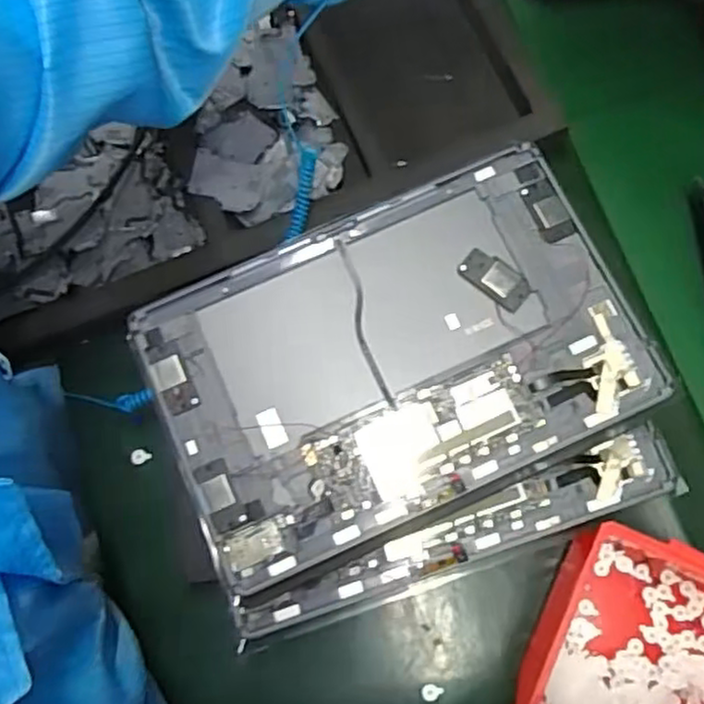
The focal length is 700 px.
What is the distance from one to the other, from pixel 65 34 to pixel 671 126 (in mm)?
399

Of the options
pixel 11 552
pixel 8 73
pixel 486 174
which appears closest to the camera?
pixel 11 552

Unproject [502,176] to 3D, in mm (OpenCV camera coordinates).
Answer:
(88, -103, 408)

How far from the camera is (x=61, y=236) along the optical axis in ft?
1.491

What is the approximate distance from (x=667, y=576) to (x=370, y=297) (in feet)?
0.804

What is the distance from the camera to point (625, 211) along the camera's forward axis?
0.489 m

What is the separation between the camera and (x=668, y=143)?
0.486 m

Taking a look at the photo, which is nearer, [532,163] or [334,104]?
[532,163]

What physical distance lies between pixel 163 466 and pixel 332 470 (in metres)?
0.142

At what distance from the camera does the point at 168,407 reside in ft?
1.252

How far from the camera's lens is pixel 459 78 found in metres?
0.488

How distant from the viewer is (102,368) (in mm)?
486

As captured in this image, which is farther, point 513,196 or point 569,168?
point 569,168

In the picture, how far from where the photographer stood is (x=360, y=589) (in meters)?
0.384

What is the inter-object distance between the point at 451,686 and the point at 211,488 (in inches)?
7.43

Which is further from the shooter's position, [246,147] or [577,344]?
[246,147]

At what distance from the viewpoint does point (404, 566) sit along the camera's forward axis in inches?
15.16

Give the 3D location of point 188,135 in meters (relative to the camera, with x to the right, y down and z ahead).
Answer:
(-0.115, -0.152, 0.489)

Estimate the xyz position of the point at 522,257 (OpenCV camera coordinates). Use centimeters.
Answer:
(9.7, -5.4, 39.5)

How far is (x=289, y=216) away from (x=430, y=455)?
192mm

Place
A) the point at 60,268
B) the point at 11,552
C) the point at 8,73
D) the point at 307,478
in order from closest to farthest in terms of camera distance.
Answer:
the point at 11,552 < the point at 8,73 < the point at 307,478 < the point at 60,268

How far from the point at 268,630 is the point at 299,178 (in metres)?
0.282

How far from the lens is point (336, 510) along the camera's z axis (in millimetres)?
367
